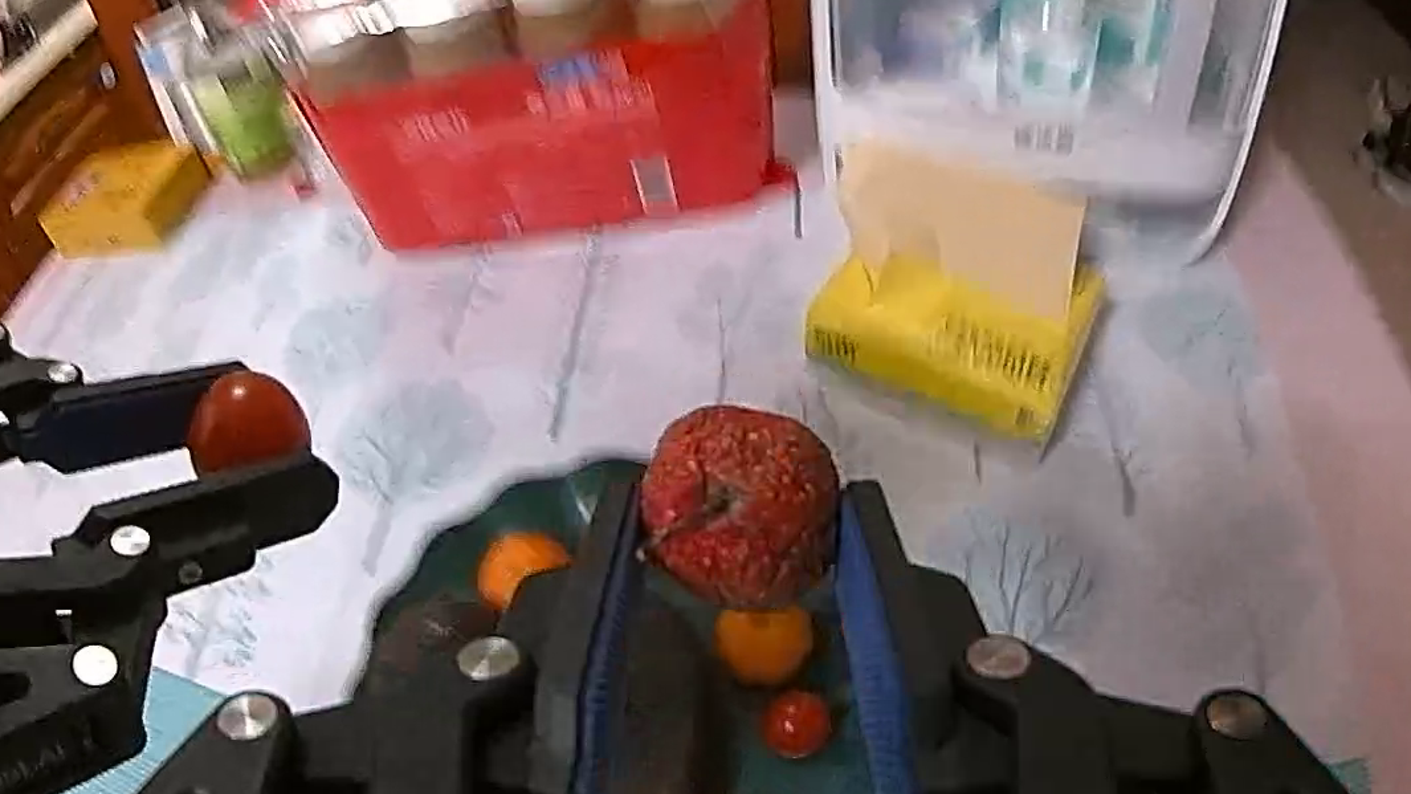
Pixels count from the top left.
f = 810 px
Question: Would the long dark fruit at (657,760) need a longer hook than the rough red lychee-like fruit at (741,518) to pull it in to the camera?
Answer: Yes

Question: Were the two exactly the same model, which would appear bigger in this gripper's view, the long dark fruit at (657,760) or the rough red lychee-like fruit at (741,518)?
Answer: The rough red lychee-like fruit

